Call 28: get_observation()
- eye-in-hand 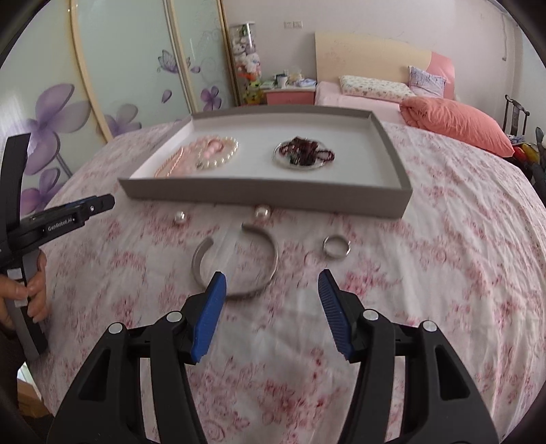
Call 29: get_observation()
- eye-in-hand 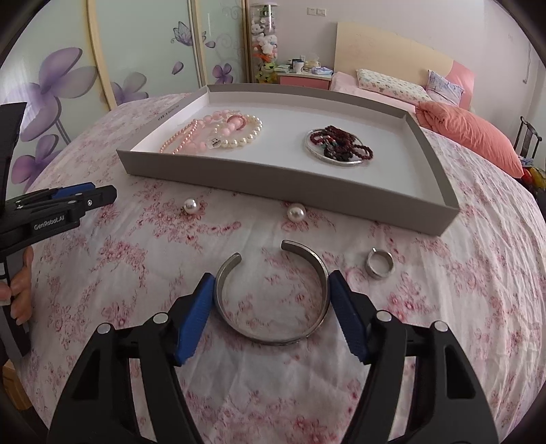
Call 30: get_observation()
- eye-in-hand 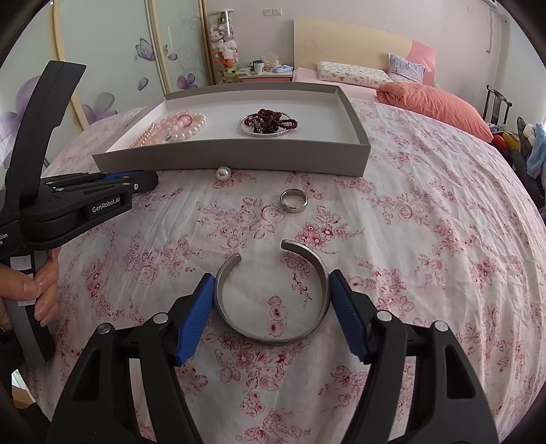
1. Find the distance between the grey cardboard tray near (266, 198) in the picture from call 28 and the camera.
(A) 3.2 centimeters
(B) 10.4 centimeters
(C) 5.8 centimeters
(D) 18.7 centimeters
(D)
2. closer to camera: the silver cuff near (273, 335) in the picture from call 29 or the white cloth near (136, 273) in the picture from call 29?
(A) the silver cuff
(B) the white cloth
(A)
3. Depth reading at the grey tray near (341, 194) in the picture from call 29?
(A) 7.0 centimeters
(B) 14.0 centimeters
(B)
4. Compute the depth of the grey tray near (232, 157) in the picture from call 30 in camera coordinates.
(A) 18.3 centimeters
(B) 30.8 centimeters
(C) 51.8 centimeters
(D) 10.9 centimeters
(A)
